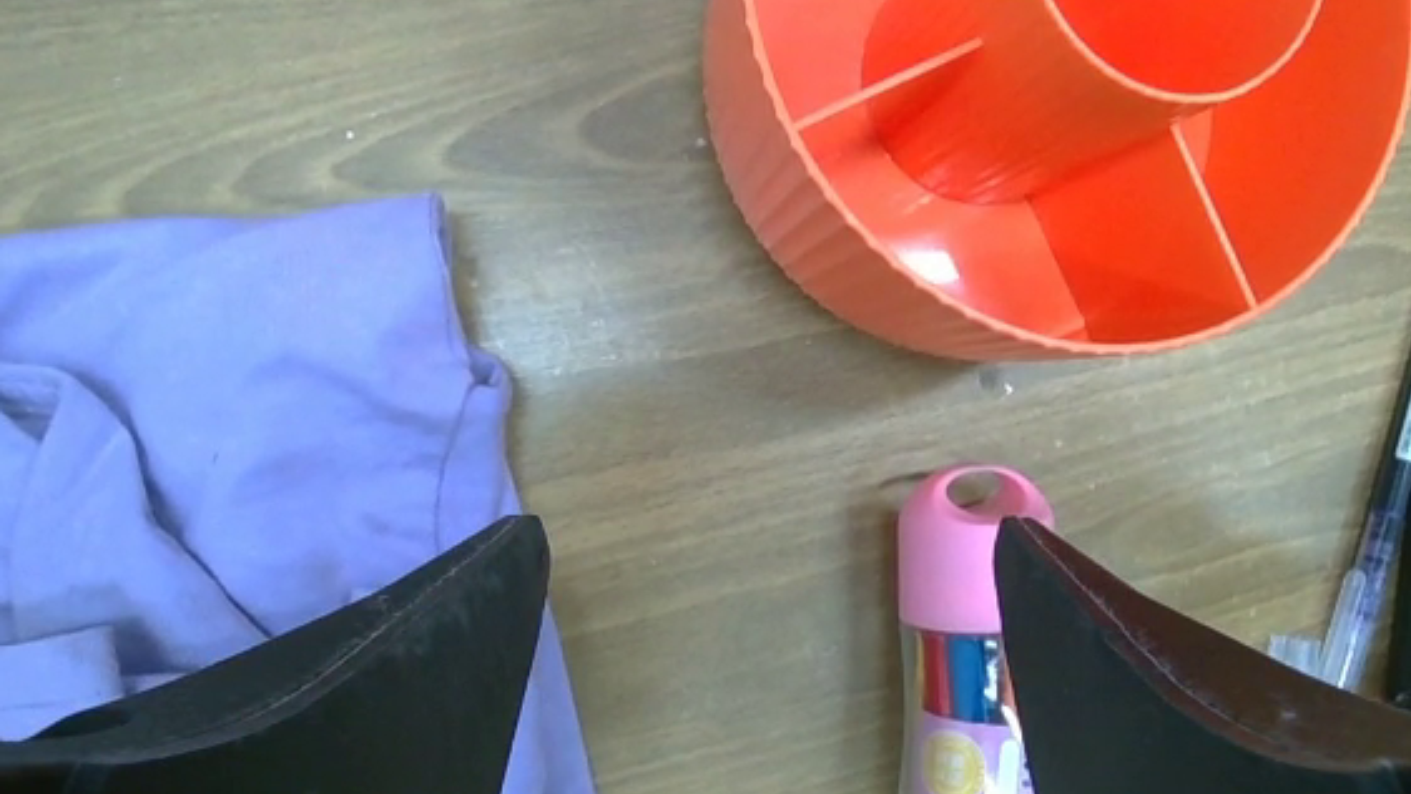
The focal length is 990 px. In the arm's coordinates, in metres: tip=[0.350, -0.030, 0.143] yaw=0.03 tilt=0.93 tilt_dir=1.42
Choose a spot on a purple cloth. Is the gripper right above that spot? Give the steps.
Purple cloth: pixel (254, 410)
Going straight down, the gripper lands at: (681, 499)
Gap right in the image ~ -0.098 m
Gap up in the image ~ 0.023 m
Image right, in the arm's axes = (cos(yaw), sin(yaw)) = (cos(0.03), sin(0.03)) = (1.000, 0.030)
Image up, in the arm's axes = (-sin(yaw), cos(yaw)) = (-0.030, 1.000)
Move = gap right * image right + gap up * image up = -0.098 * (1.000, 0.030) + 0.023 * (-0.030, 1.000) = (-0.099, 0.020) m
Target = tip + move = (0.350, -0.030) + (-0.099, 0.020) = (0.251, -0.010) m
Distance to move = sqrt((-0.099)**2 + 0.020**2) = 0.101 m
Lined up (within 0.02 m)? 0.101 >= 0.02, so no
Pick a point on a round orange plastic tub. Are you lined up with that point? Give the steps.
Round orange plastic tub: pixel (1058, 71)
Going straight down, the gripper lands at: (681, 499)
Gap right in the image ~ 0.054 m
Gap up in the image ~ 0.081 m
Image right, in the arm's axes = (cos(yaw), sin(yaw)) = (cos(0.03), sin(0.03)) = (1.000, 0.030)
Image up, in the arm's axes = (-sin(yaw), cos(yaw)) = (-0.030, 1.000)
Move = gap right * image right + gap up * image up = 0.054 * (1.000, 0.030) + 0.081 * (-0.030, 1.000) = (0.052, 0.083) m
Target = tip + move = (0.350, -0.030) + (0.052, 0.083) = (0.402, 0.053) m
Distance to move = sqrt(0.052**2 + 0.083**2) = 0.098 m
Lined up (within 0.02 m)? 0.098 >= 0.02, so no
